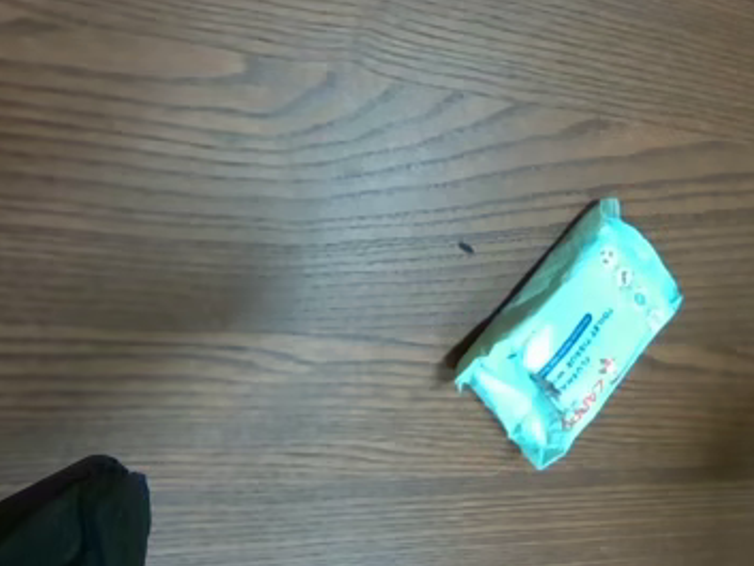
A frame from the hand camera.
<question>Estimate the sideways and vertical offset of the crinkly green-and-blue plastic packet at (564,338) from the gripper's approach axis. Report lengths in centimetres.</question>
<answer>4.9 cm to the right, 11.6 cm down</answer>
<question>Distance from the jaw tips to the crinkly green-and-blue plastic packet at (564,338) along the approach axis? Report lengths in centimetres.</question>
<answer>around 21.8 cm</answer>
